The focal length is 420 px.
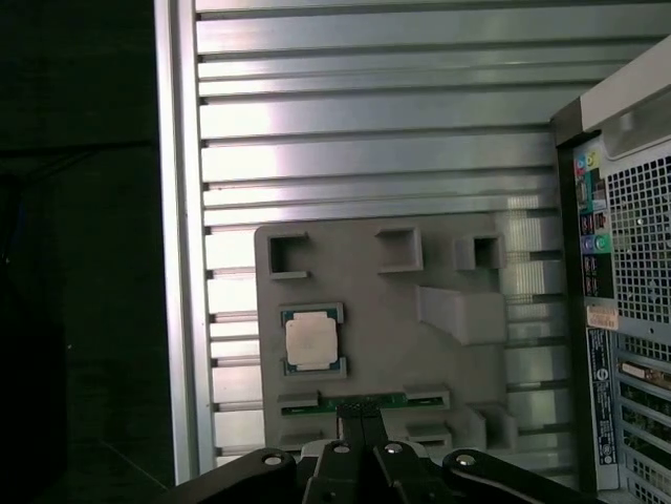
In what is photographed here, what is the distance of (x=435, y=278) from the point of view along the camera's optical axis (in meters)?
0.374

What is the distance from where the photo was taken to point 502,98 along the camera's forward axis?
1.271 ft

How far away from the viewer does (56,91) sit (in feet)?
3.984

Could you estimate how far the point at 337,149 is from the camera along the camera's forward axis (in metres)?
0.383

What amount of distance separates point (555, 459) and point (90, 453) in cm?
127.6

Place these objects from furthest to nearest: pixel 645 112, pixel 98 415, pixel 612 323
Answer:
pixel 98 415, pixel 612 323, pixel 645 112

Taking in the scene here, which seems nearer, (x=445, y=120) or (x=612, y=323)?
(x=612, y=323)

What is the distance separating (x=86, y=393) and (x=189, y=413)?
1.042 metres

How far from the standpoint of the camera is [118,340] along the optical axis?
120.3 centimetres

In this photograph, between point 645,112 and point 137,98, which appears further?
point 137,98

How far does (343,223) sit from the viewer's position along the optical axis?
1.230 feet

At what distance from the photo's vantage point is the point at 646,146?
28.5cm

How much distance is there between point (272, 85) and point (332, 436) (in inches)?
12.61

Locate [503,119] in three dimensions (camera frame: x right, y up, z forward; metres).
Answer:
(0.159, 0.128, 0.387)

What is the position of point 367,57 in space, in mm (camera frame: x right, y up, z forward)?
(32, 185, 386)

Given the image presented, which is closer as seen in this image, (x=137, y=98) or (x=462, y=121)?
(x=462, y=121)

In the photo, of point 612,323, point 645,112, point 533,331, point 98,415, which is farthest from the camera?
point 98,415

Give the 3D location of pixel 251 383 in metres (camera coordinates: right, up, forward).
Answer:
(-0.074, -0.115, 0.374)

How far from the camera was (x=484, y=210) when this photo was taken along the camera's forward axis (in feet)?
1.259

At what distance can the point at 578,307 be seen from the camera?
0.365m

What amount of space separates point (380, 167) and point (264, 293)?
155 mm

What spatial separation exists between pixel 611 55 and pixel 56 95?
139.0 centimetres

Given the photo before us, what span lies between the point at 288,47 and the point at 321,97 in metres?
0.056
